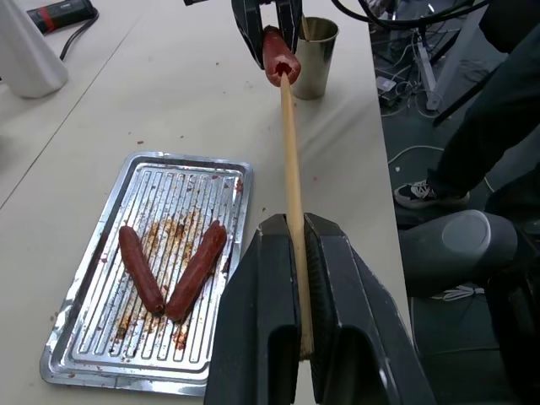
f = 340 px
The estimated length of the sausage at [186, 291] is 0.09 metres.
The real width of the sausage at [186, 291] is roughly 0.02 metres.
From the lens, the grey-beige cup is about 0.38 metres away.
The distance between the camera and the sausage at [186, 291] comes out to 0.26 metres.
